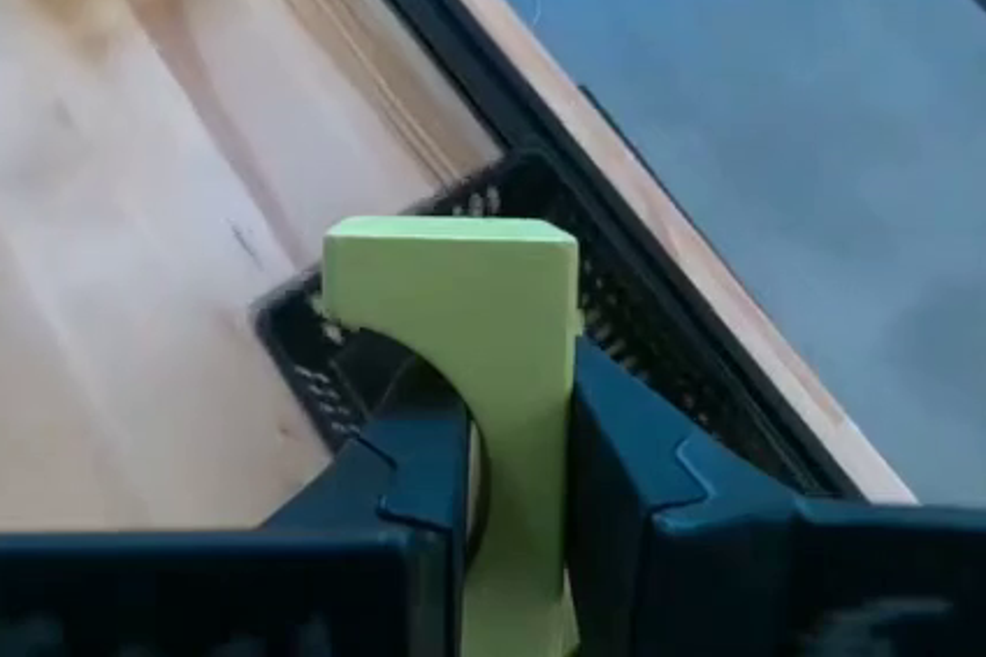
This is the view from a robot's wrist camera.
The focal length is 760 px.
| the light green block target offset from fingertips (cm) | left by 0.7, up by 2.0 and back by 1.4 |
